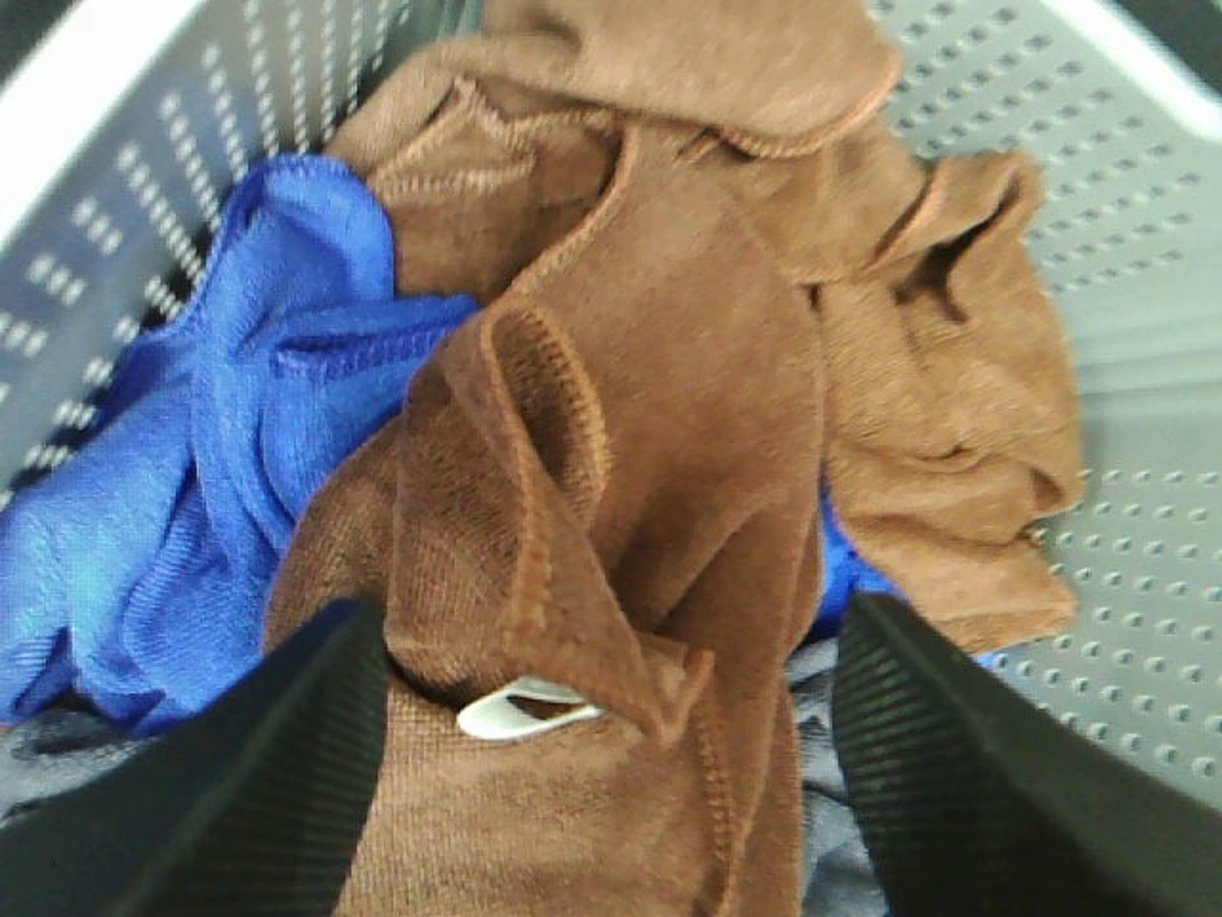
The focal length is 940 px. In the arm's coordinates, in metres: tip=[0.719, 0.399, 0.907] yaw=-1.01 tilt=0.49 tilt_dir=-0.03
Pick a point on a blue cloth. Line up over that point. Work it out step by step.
Blue cloth: pixel (142, 554)
Where the gripper would land: (599, 659)
Gap right in the picture: about -0.068 m
Gap up in the picture: about 0.004 m
Picture right, in the arm's axes = (cos(yaw), sin(yaw)) = (cos(-1.01), sin(-1.01)) = (0.532, -0.847)
Picture up, in the arm's axes = (-sin(yaw), cos(yaw)) = (0.847, 0.532)
Move = gap right * picture right + gap up * picture up = -0.068 * (0.532, -0.847) + 0.004 * (0.847, 0.532) = (-0.033, 0.060) m
Target = tip + move = (0.719, 0.399) + (-0.033, 0.060) = (0.686, 0.459) m
Length of the move = sqrt((-0.033)^2 + 0.060^2) = 0.068 m
Lined up before moving (within 0.02 m)? 0.068 >= 0.02, so no
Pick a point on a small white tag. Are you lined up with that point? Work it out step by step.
Small white tag: pixel (489, 717)
Where the gripper would land: (599, 659)
Gap right in the picture: about -0.007 m
Gap up in the picture: about -0.018 m
Picture right, in the arm's axes = (cos(yaw), sin(yaw)) = (cos(-1.01), sin(-1.01)) = (0.532, -0.847)
Picture up, in the arm's axes = (-sin(yaw), cos(yaw)) = (0.847, 0.532)
Move = gap right * picture right + gap up * picture up = -0.007 * (0.532, -0.847) + (-0.018) * (0.847, 0.532) = (-0.019, -0.004) m
Target = tip + move = (0.719, 0.399) + (-0.019, -0.004) = (0.700, 0.395) m
Length of the move = sqrt((-0.019)^2 + (-0.004)^2) = 0.019 m
Lined up (within 0.02 m)? 0.019 < 0.02, so yes
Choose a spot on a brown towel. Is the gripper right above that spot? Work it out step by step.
Brown towel: pixel (646, 520)
Where the gripper would land: (599, 659)
Gap right in the picture: about 0.035 m
Gap up in the picture: about 0.011 m
Picture right, in the arm's axes = (cos(yaw), sin(yaw)) = (cos(-1.01), sin(-1.01)) = (0.532, -0.847)
Picture up, in the arm's axes = (-sin(yaw), cos(yaw)) = (0.847, 0.532)
Move = gap right * picture right + gap up * picture up = 0.035 * (0.532, -0.847) + 0.011 * (0.847, 0.532) = (0.028, -0.024) m
Target = tip + move = (0.719, 0.399) + (0.028, -0.024) = (0.747, 0.375) m
Length of the move = sqrt(0.028^2 + (-0.024)^2) = 0.037 m
Lined up (within 0.02 m)? 0.037 >= 0.02, so no
